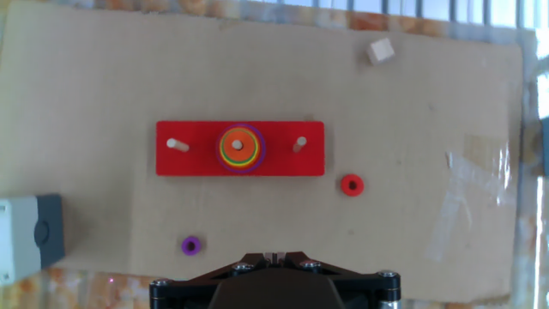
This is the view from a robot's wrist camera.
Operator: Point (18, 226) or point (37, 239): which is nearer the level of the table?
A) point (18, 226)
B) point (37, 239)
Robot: B)
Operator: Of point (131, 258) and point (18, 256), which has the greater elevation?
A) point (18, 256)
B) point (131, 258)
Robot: A)
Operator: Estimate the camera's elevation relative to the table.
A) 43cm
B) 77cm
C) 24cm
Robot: A)
